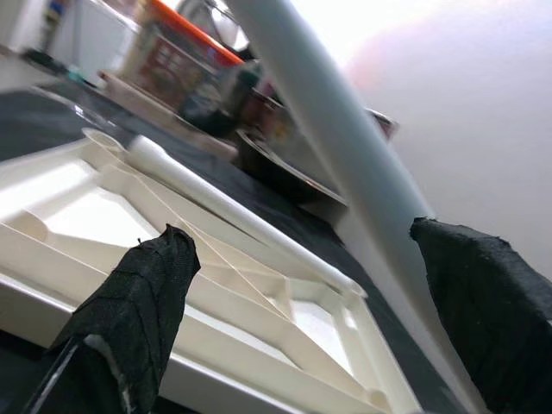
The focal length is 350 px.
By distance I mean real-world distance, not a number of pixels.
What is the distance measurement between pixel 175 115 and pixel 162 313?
1.109 metres

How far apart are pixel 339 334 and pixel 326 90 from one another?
39.2cm

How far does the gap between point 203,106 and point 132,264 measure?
111.1cm

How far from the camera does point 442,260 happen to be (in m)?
0.089

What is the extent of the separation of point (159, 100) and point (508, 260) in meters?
1.162

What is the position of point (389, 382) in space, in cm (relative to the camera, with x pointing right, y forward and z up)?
(11.4, 36.0, -18.1)

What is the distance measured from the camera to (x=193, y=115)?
1.113 metres

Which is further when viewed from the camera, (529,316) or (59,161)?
(59,161)

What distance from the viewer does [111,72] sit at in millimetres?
1065

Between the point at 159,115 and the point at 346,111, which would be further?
the point at 159,115

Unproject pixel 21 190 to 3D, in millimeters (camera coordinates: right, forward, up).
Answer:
(-203, 276, 13)

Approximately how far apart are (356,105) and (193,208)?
36.3cm

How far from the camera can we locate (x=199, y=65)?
3.566ft

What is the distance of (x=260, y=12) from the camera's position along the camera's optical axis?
0.137 metres

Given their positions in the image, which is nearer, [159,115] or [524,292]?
[524,292]

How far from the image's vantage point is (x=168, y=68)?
1073 mm

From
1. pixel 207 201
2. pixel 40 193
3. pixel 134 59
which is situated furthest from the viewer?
pixel 134 59

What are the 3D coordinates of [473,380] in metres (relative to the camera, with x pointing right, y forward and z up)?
(0.042, 0.077, -0.038)

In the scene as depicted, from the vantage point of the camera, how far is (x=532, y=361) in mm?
62

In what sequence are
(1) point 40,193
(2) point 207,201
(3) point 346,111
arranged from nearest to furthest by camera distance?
1. (3) point 346,111
2. (1) point 40,193
3. (2) point 207,201

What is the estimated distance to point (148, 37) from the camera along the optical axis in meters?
1.042

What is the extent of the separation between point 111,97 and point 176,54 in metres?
0.233

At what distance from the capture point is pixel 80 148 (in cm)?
40.9
